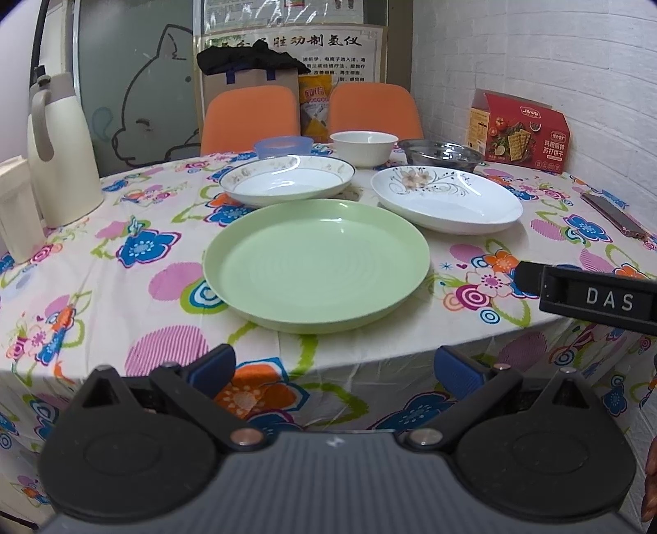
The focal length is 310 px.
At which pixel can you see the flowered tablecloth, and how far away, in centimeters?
(123, 296), 21.3 centimeters

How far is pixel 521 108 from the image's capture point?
0.52 metres

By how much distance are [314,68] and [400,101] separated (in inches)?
21.52

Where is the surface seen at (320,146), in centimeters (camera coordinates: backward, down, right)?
(-62.0, -27.2, -4.0)

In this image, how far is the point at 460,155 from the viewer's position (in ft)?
1.50

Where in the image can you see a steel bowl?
(442, 153)

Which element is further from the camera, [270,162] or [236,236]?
[270,162]

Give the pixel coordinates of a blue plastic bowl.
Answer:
[283, 147]

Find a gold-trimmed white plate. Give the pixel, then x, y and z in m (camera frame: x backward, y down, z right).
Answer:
[288, 181], at (-0.428, -0.134, -0.075)

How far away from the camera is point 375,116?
3.349ft

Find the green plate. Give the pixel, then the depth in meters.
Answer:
[316, 263], 0.253 meters

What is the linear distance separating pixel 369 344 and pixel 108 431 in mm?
152

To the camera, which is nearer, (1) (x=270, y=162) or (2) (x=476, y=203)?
(2) (x=476, y=203)

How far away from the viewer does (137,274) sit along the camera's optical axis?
0.784ft

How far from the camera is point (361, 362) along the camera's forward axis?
0.17 metres

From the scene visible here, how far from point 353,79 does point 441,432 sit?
1615 mm

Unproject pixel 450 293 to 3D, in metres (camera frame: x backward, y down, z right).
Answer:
(-0.223, 0.015, 0.085)

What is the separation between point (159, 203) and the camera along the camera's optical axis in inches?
14.96

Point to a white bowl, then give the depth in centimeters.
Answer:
(364, 147), 44.5 centimeters

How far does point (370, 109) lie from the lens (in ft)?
3.32

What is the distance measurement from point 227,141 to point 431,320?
100.4cm

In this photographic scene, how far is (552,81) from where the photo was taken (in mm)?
524

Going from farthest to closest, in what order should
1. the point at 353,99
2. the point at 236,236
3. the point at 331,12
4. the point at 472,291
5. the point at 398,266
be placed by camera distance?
the point at 331,12
the point at 353,99
the point at 236,236
the point at 398,266
the point at 472,291
